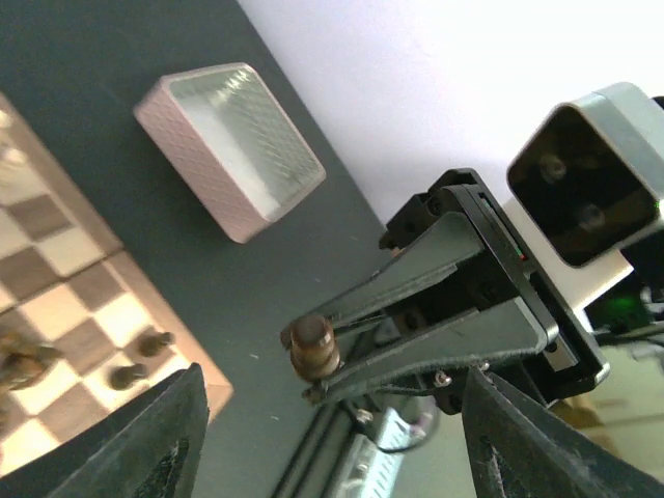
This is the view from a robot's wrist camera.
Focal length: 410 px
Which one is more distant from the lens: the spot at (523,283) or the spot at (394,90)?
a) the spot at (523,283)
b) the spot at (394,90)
b)
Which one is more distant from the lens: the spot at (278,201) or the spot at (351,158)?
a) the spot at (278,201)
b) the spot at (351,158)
b)
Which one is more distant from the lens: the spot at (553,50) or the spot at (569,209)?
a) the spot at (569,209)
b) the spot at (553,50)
b)
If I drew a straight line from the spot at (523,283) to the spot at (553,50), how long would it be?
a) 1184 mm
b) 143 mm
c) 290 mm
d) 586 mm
d)
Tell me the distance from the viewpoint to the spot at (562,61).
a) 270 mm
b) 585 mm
b)
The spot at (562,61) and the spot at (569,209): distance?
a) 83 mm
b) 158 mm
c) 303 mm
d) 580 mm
d)
